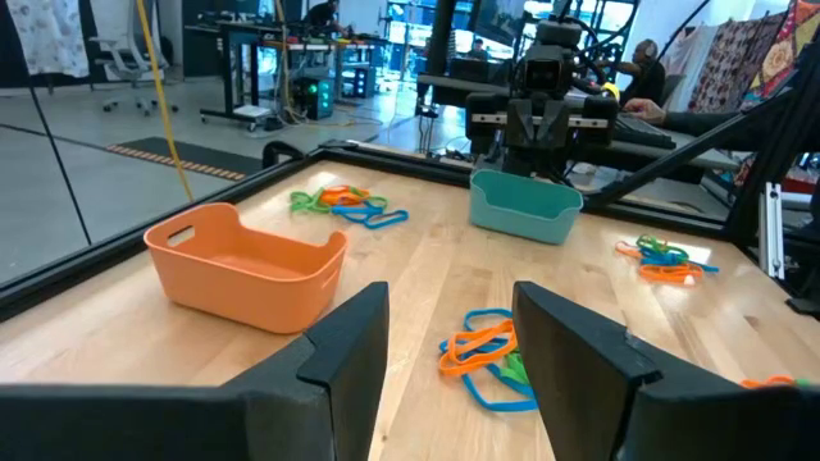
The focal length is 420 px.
If something struck the orange basket at (240,273) on its right as seen in the photo, would the orange basket at (240,273) move toward the edge or the middle of the frame? Return JSON.

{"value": "the edge"}

Would someone who claims the orange basket at (240,273) lies left of the image centre be mistaken? Return JSON.

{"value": "no"}

